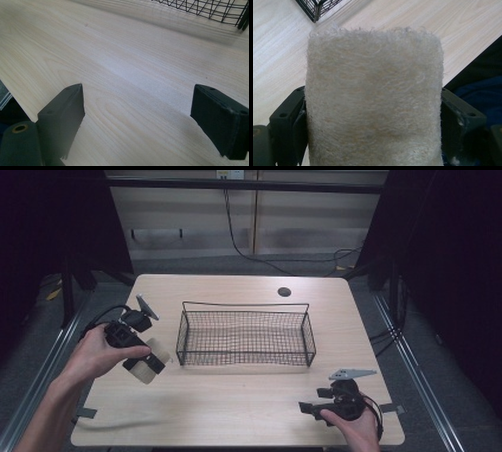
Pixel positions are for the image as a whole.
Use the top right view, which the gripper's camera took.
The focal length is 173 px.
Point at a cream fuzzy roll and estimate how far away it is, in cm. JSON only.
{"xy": [375, 109], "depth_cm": 6.3}
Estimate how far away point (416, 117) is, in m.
0.065
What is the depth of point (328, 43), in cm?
6.2
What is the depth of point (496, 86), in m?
0.361
